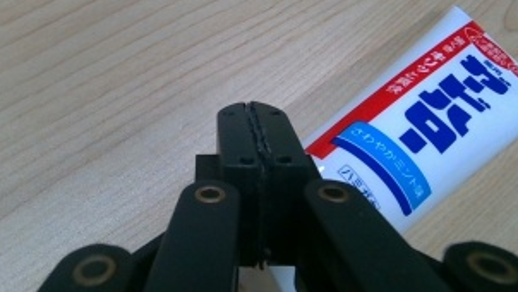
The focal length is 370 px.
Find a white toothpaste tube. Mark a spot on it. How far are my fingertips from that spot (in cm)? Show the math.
Where the fingertips would meet: at (241, 138), depth ≈ 11.4 cm
White toothpaste tube: at (455, 100), depth ≈ 13.2 cm
Forward = object depth − fingertip depth = 13.2 − 11.4 = 1.8 cm
Right of the fingertips ≈ 7.8 cm
Down from the fingertips ≈ -1.2 cm
Distance = √(forward² + right² + down²) = √(1.8² + 7.8² + (-1.2)²) = 8.1 cm
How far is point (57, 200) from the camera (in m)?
0.131
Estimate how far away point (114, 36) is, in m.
0.159
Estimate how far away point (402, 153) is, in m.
0.122
